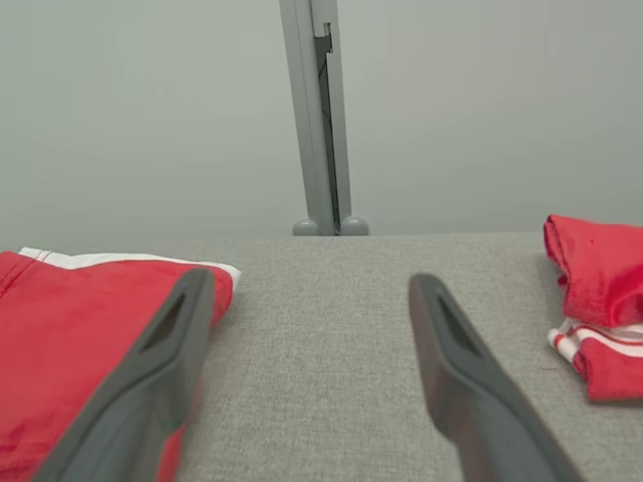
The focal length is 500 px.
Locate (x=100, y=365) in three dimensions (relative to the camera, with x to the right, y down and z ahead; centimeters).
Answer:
(-10.3, 5.8, 23.0)

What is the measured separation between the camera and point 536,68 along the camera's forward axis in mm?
599

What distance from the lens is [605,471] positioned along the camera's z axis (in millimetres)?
201

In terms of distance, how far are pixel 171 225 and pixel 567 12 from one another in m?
0.602

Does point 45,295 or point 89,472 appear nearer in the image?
point 89,472

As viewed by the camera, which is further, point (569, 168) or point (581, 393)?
point (569, 168)

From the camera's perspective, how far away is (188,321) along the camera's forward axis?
3.52 inches

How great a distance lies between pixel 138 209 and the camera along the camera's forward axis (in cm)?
77.5

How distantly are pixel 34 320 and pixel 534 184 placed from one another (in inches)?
23.82

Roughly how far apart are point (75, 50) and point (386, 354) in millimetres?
630

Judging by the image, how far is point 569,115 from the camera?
61.8 cm

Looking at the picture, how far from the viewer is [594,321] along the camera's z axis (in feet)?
0.828

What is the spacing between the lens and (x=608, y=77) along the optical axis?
0.591 meters

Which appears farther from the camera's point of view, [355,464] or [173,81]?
[173,81]

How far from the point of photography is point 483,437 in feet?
0.234

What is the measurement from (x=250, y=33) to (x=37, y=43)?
0.989ft

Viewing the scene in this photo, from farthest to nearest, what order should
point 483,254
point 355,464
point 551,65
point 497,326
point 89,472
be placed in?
point 551,65 → point 483,254 → point 497,326 → point 355,464 → point 89,472

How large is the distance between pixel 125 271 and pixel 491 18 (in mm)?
504

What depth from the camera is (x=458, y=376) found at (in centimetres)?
8.0

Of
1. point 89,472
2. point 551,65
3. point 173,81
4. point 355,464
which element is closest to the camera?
point 89,472

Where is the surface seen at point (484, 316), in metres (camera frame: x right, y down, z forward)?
(0.098, 0.045, 0.299)

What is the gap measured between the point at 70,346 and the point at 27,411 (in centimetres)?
4.6

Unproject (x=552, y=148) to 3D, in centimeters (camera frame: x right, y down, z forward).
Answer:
(29.5, -11.9, 63.9)
